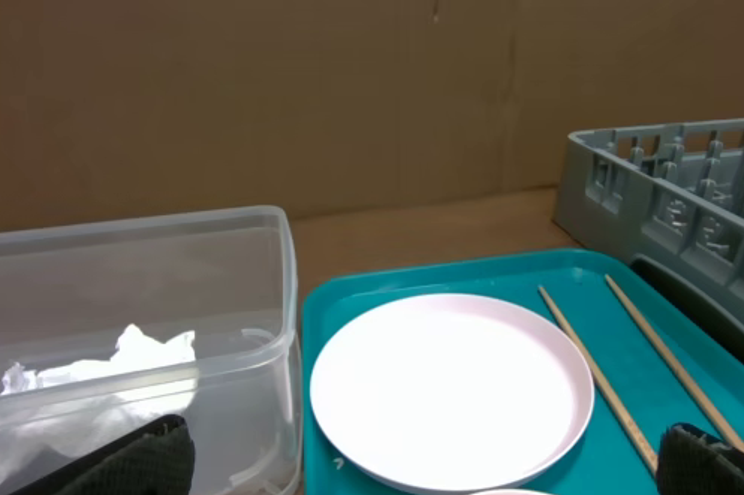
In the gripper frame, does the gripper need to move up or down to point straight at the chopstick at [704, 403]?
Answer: Move the gripper down.
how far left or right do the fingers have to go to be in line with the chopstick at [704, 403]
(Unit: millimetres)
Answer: 185 mm to the right, approximately.
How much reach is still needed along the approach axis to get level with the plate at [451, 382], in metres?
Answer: Approximately 0.204 m.
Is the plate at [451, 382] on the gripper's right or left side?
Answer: That's right.
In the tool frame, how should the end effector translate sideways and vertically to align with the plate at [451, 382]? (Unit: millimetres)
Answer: Go 17 mm to the right and 150 mm down.
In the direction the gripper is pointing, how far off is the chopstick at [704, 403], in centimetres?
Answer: 18.0 cm in the pointing direction.
